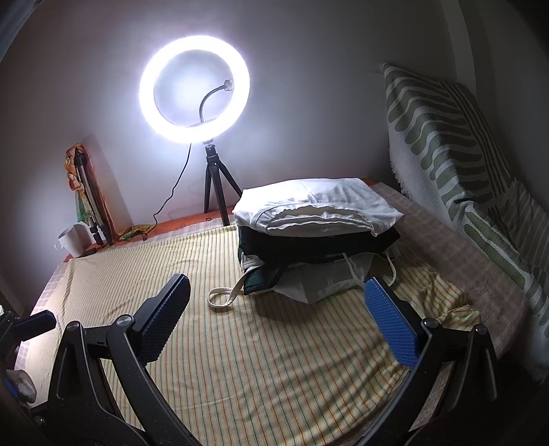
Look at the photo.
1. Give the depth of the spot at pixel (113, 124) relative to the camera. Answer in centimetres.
41.7cm.
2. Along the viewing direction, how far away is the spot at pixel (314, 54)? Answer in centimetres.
45.8cm.
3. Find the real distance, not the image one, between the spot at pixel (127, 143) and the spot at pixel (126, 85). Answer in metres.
0.168m.
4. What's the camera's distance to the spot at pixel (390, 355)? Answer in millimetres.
200mm.
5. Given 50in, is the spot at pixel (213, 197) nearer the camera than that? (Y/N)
Y.
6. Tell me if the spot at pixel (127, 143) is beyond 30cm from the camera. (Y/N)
Y.
